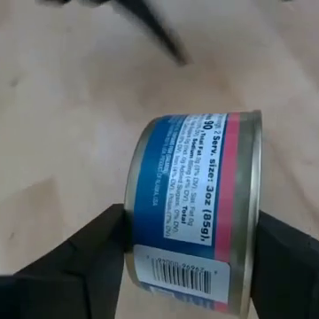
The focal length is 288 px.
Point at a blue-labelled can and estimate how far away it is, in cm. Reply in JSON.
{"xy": [194, 208], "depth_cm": 8.4}
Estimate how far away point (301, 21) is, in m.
0.20
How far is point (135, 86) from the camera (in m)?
0.21
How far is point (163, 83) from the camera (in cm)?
20.8
